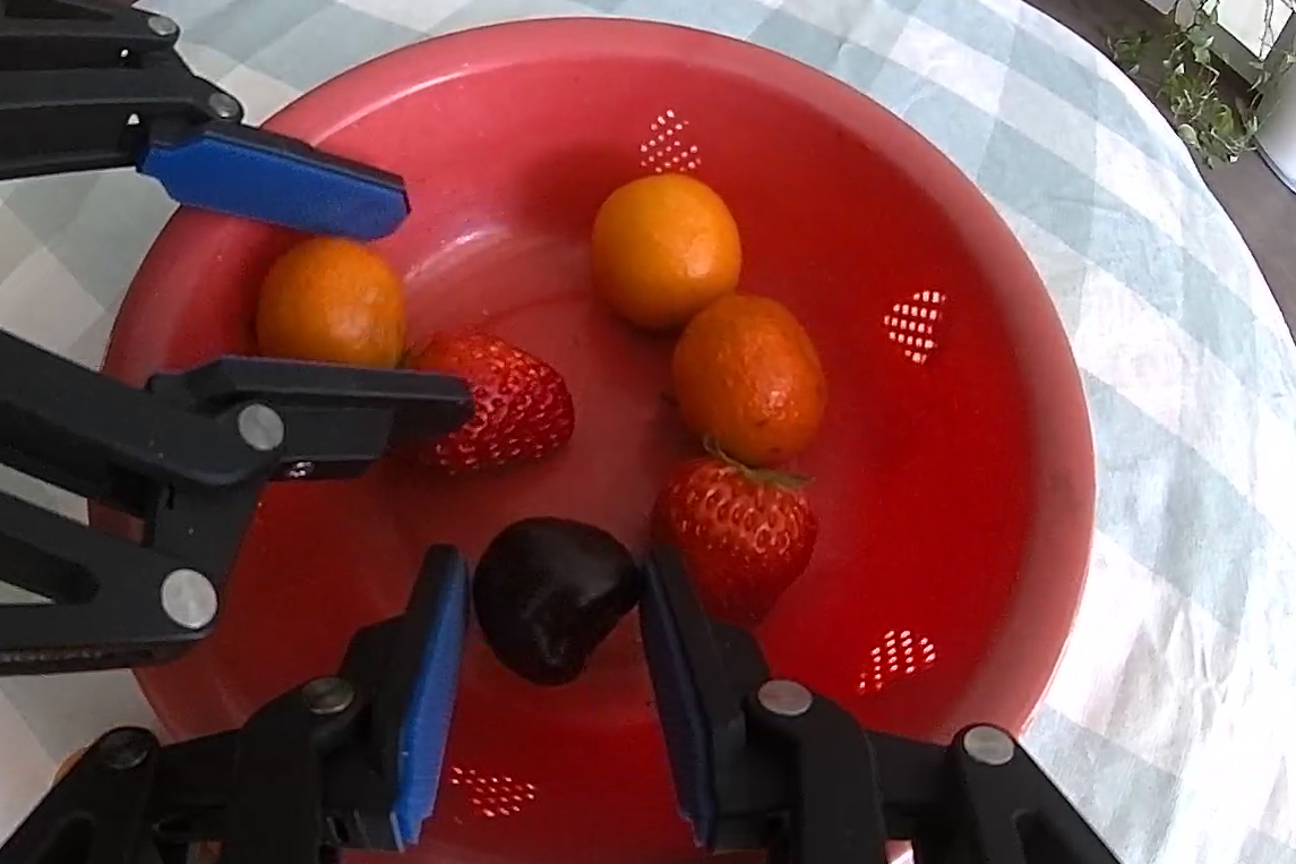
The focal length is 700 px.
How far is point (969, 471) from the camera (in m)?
0.126
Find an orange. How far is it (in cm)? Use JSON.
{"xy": [663, 237], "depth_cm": 15.8}
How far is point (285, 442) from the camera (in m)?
0.093
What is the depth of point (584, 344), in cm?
18.0
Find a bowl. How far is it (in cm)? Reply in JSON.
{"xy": [953, 456], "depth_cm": 13.2}
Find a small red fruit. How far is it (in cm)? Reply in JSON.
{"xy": [520, 395], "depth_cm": 14.7}
